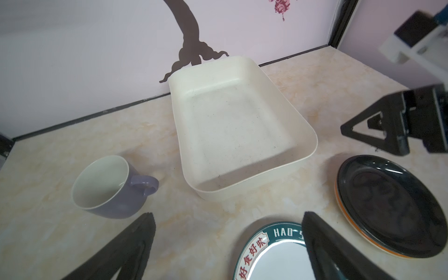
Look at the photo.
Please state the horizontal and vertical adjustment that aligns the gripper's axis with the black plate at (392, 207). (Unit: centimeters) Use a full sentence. To line the gripper up with the black plate at (392, 207) in its own frame, it should move 28.3 centimeters right and 13.4 centimeters down.
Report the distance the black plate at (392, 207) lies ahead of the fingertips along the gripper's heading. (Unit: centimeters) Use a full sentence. The axial distance from the jaws to the black plate at (392, 207) is 11.8 centimeters.
